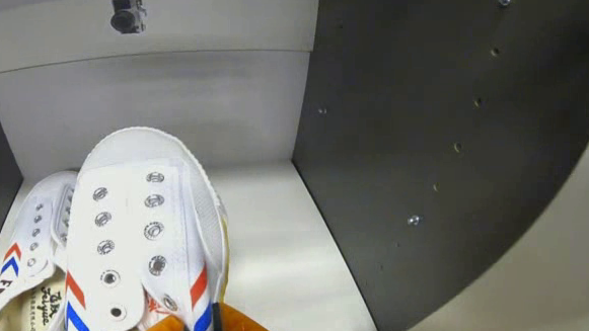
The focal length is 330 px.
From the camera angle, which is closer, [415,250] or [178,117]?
[415,250]

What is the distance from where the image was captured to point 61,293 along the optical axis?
0.19 meters

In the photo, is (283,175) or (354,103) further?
(283,175)

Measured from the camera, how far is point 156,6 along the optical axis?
0.817 feet

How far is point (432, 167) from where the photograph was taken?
190mm

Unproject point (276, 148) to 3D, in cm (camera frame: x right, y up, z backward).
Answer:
(-2.1, 2.4, -39.7)

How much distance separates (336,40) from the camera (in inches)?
10.94

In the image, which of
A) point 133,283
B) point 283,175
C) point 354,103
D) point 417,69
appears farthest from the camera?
point 283,175

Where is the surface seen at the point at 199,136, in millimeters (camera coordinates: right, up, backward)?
(-103, 38, -352)

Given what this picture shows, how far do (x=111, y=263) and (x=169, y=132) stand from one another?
243mm

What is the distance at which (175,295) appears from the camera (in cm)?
11.7

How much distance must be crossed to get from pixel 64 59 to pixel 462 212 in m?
0.35

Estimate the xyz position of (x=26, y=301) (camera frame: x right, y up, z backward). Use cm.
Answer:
(-19.8, -12.5, -17.4)

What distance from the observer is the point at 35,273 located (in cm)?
17.5

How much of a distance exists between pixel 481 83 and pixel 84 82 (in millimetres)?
323

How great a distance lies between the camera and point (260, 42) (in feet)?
1.00

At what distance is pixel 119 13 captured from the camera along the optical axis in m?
0.24

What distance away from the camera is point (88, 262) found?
0.12 meters

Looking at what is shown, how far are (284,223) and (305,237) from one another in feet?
0.09

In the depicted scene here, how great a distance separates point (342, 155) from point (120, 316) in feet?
0.76

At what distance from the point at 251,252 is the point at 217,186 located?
0.335ft

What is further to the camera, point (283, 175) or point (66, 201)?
point (283, 175)

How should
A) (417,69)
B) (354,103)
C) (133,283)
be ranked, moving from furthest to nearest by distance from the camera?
(354,103), (417,69), (133,283)
